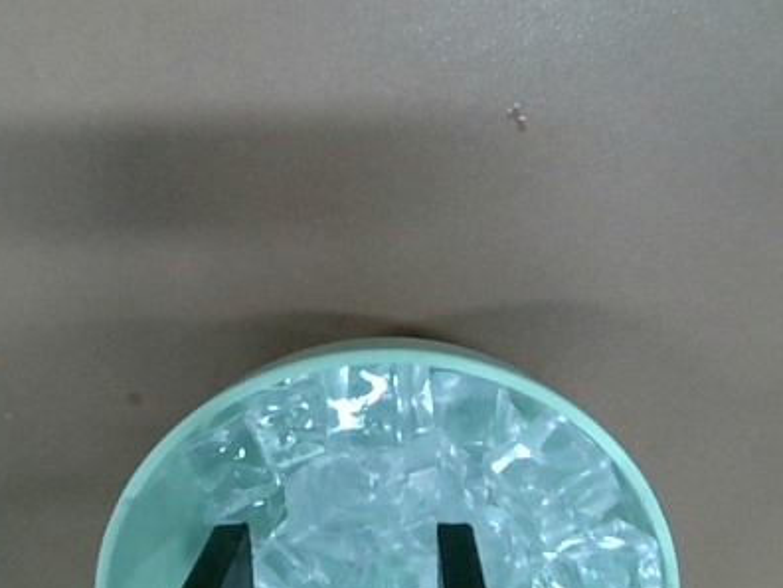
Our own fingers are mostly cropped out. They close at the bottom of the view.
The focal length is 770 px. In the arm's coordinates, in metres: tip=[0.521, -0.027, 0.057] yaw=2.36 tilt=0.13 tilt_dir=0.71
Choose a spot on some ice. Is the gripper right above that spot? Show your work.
Ice: at (408, 501)
Going straight down, the gripper lands at: (346, 514)
Error right in the image ≈ 0.016 m
Error up in the image ≈ 0.003 m
Image right, in the arm's axes = (cos(yaw), sin(yaw)) = (cos(2.36), sin(2.36)) = (-0.710, 0.704)
Image up, in the arm's axes = (-sin(yaw), cos(yaw)) = (-0.704, -0.710)
Move = error right × image right + error up × image up = 0.016 × (-0.710, 0.704) + 0.003 × (-0.704, -0.710) = (-0.013, 0.009) m
Target = tip + move = (0.521, -0.027) + (-0.013, 0.009) = (0.508, -0.018) m
Distance to move = √((-0.013)² + 0.009²) = 0.016 m
Lined up (within 0.02 m)? 0.016 < 0.02, so yes
